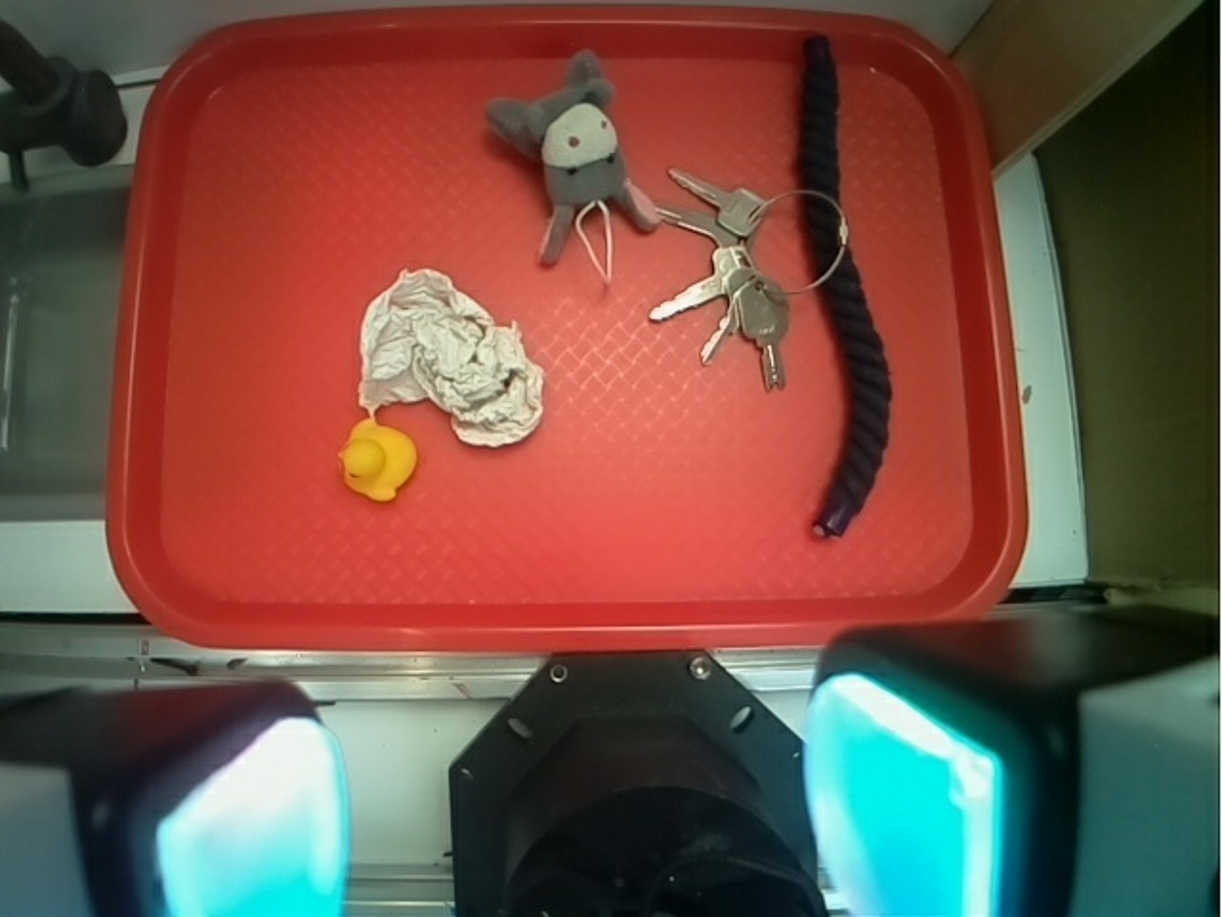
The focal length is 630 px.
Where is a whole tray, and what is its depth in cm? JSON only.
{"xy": [575, 554], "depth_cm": 29.1}
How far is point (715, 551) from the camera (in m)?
0.292
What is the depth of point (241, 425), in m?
0.297
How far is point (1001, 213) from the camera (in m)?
0.313
